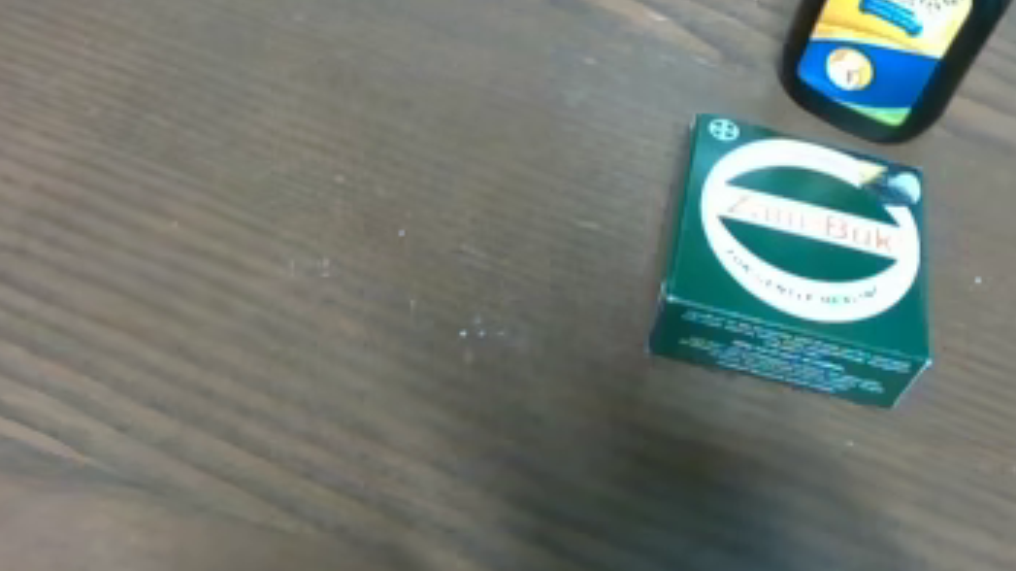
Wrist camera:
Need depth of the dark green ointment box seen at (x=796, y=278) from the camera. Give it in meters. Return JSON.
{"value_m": 0.224}
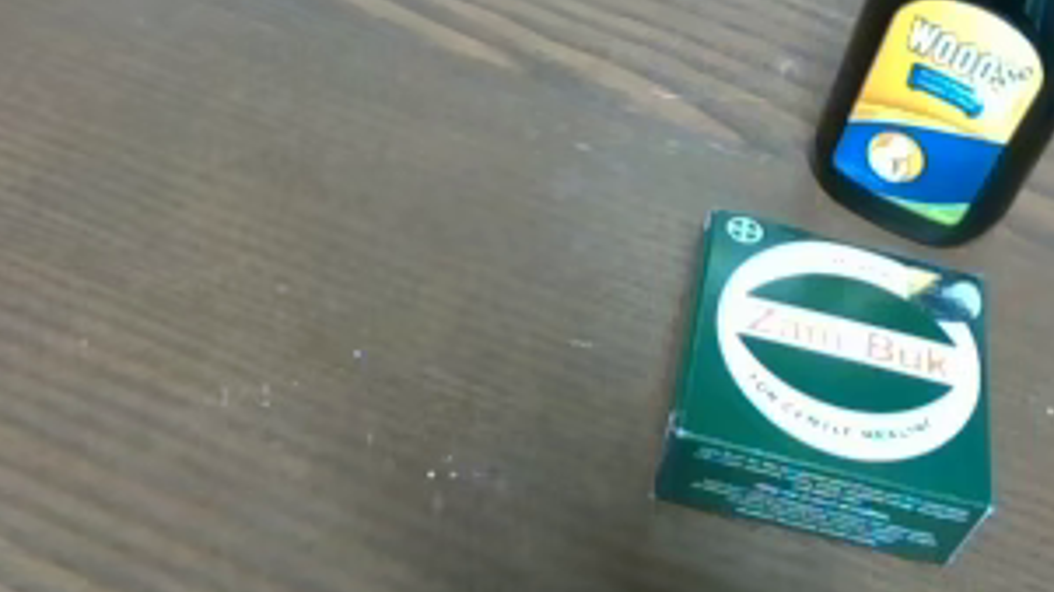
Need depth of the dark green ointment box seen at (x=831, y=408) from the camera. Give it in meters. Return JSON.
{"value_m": 0.224}
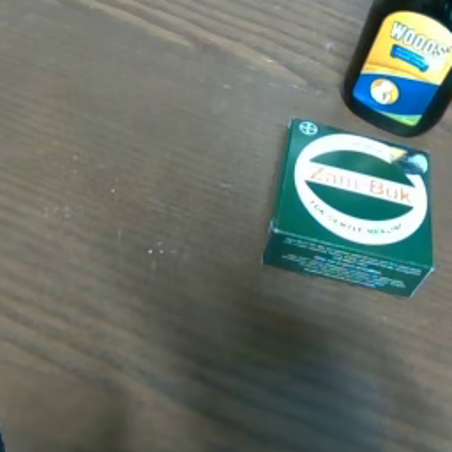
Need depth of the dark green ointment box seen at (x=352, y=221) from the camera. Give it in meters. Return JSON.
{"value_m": 0.224}
